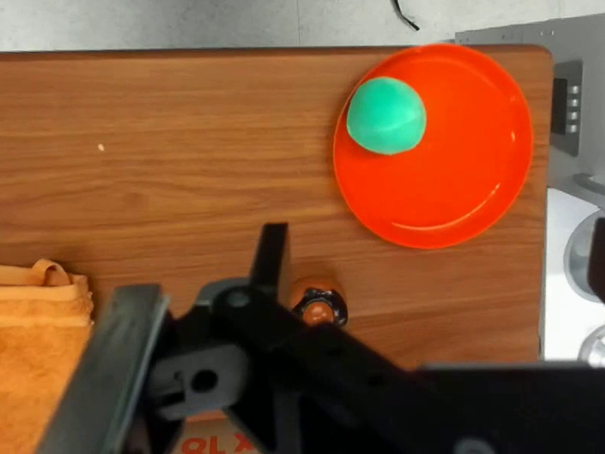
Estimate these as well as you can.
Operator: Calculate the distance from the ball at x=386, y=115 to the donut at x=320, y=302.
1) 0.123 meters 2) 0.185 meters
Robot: 2
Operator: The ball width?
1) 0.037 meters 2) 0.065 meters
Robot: 2
